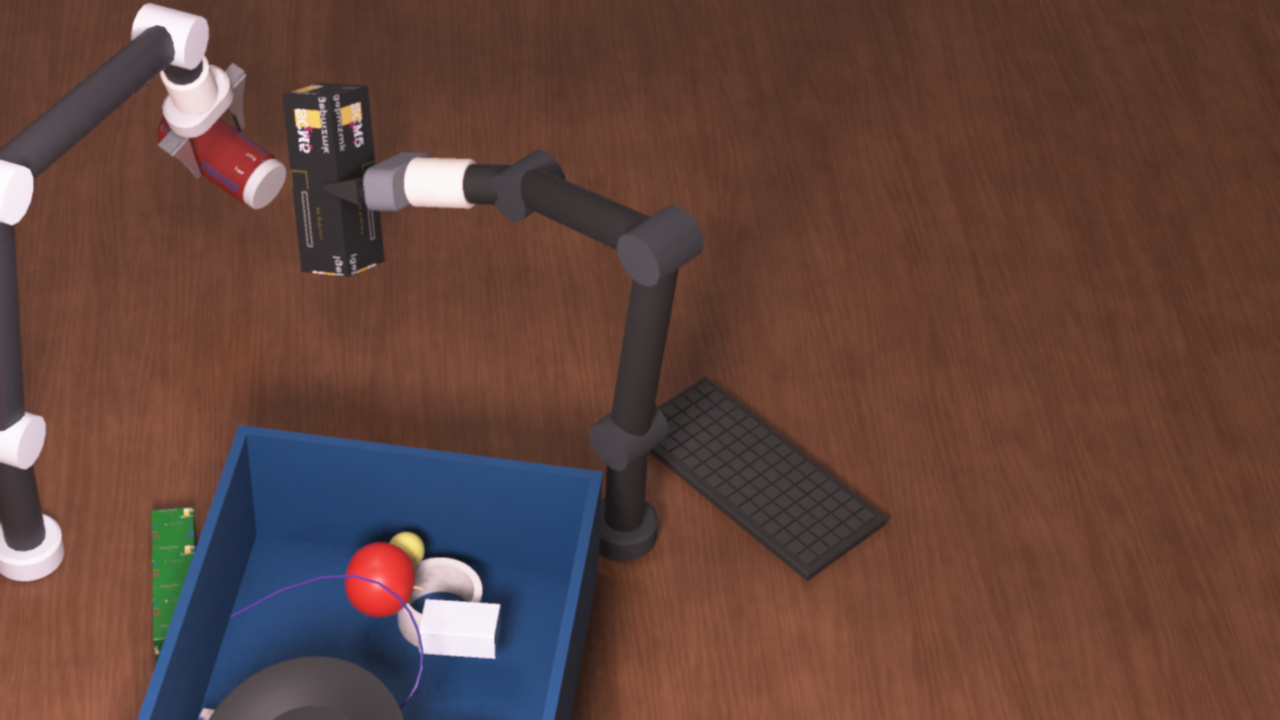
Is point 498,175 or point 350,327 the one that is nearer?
point 498,175

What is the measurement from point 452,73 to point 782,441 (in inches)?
31.78

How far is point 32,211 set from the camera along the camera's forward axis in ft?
10.40

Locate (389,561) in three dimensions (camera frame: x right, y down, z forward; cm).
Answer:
(-26.5, 21.3, 262.4)

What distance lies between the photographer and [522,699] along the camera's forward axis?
104.50 inches

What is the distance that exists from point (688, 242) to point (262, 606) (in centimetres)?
66.0

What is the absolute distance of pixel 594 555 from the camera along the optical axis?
2.70 meters

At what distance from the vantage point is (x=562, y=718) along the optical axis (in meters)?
2.54

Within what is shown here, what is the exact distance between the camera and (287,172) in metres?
3.24

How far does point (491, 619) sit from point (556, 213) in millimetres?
438

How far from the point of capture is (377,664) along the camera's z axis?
2.68 m

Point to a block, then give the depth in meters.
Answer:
(460, 628), 2.608 meters

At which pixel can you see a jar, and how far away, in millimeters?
(235,163), 2937 millimeters

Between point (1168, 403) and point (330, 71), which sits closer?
point (1168, 403)

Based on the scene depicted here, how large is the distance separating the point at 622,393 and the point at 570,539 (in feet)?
0.66

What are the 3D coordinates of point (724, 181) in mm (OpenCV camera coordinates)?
(111, -235, 3268)

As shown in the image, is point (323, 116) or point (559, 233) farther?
point (559, 233)

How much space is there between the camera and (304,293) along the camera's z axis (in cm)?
308.4

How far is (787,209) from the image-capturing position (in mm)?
3234
